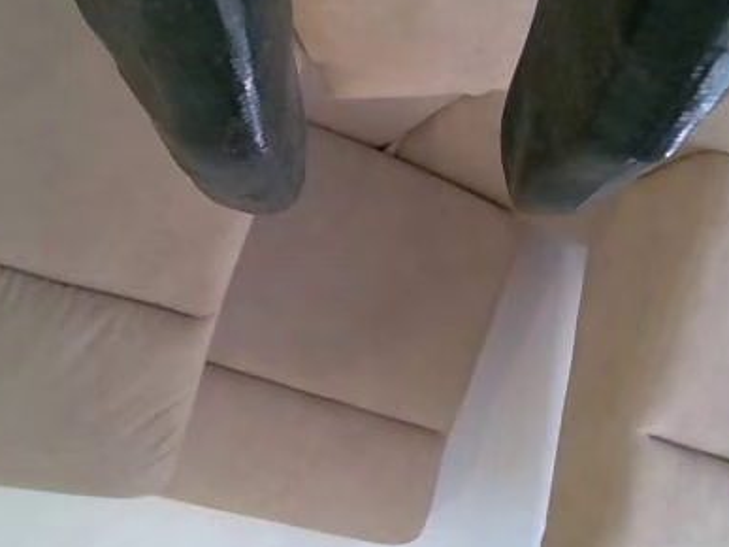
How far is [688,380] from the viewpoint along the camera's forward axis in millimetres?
1011

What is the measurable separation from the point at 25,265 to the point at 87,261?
56 mm

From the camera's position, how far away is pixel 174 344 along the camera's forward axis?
0.765 meters

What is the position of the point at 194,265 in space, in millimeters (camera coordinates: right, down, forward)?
(-170, -8, 762)

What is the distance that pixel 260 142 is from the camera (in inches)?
2.98

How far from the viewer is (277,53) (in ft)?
0.229

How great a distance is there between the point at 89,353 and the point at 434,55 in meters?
0.433

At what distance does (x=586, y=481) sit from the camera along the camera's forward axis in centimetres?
103.4

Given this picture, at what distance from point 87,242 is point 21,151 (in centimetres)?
10.1

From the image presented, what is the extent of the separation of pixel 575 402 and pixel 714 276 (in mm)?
253

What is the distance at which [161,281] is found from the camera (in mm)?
753

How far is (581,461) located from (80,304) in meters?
0.695

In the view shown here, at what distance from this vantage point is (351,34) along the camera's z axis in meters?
0.693

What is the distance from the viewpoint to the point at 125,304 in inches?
29.18

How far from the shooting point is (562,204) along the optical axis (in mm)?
97

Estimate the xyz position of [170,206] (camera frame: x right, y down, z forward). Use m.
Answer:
(-0.189, -0.065, 0.738)

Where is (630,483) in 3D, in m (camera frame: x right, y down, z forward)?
(0.348, 0.276, 1.004)

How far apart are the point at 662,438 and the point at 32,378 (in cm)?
78.8
